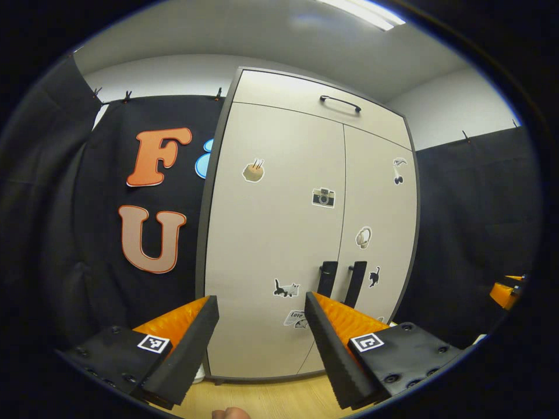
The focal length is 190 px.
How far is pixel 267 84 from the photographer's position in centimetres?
36.2

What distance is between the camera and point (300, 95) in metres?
0.38

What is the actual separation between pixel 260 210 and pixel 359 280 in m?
0.25

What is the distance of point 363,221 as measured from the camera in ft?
1.20

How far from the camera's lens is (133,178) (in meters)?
0.63

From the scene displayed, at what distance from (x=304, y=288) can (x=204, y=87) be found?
4.207ft

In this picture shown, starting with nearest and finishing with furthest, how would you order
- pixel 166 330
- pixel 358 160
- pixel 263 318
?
pixel 166 330 < pixel 263 318 < pixel 358 160

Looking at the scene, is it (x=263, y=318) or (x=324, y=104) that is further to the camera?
(x=324, y=104)

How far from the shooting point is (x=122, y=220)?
585 mm

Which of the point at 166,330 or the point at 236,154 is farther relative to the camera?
the point at 236,154

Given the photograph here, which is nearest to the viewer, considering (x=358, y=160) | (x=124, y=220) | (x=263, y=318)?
(x=263, y=318)

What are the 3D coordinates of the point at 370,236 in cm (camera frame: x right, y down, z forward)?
(19.8, 6.5, 36.6)

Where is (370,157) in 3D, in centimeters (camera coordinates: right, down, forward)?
(21.6, -13.7, 38.9)

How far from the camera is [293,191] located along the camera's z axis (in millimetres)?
339

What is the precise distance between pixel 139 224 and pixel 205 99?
31.91 inches

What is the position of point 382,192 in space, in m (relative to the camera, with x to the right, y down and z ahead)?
(0.241, -0.044, 0.385)

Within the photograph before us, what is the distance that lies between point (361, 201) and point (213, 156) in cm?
31.2

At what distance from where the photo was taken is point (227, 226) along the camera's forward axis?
307mm

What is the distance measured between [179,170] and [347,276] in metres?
0.76

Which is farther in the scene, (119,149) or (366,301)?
(119,149)

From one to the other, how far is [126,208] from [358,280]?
0.86 meters

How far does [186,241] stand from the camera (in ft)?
2.20

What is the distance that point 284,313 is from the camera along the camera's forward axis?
316 millimetres
